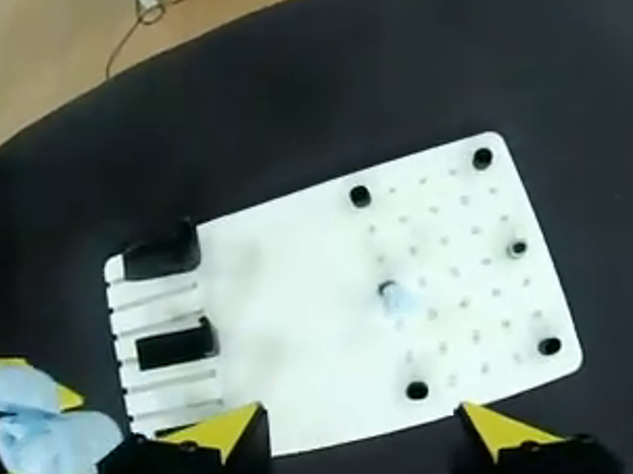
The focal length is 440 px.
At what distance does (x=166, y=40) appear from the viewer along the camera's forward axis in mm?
1419

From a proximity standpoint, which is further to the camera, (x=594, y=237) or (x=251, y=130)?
(x=251, y=130)

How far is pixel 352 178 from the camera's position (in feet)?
0.917

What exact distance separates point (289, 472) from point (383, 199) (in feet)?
0.594

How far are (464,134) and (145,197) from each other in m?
0.239

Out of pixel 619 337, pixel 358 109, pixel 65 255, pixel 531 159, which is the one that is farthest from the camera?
pixel 65 255

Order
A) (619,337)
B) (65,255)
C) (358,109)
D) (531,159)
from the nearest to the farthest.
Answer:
(619,337)
(531,159)
(358,109)
(65,255)

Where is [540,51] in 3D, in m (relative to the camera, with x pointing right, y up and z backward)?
(0.160, 0.140, -0.276)

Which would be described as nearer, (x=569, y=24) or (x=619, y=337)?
(x=619, y=337)

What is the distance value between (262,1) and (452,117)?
1319mm

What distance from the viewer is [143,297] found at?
295mm

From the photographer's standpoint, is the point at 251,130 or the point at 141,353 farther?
the point at 251,130

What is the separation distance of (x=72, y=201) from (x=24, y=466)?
0.283 metres

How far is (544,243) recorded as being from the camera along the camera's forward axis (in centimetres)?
23.9

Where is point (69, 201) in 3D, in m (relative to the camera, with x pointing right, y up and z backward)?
(-0.220, 0.033, -0.349)

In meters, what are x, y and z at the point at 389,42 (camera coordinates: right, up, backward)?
(0.051, 0.147, -0.307)

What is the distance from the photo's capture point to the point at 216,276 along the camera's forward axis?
28.5 cm

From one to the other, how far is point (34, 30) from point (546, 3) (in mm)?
2363

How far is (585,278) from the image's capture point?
0.231m

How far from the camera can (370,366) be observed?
24.6 cm

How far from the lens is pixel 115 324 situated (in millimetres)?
296

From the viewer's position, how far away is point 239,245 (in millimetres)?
286

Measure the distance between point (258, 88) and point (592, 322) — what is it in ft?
0.936
